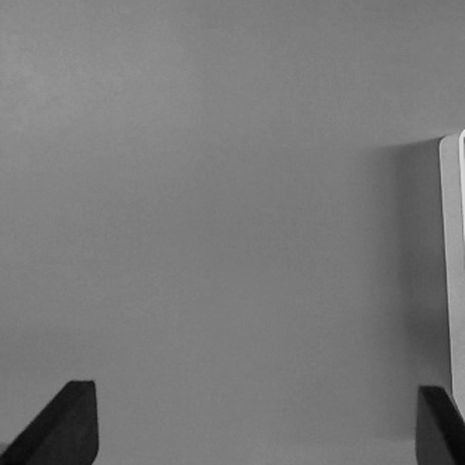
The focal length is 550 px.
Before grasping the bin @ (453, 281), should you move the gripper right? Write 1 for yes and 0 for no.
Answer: 1
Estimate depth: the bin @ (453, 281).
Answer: About 56.4 cm
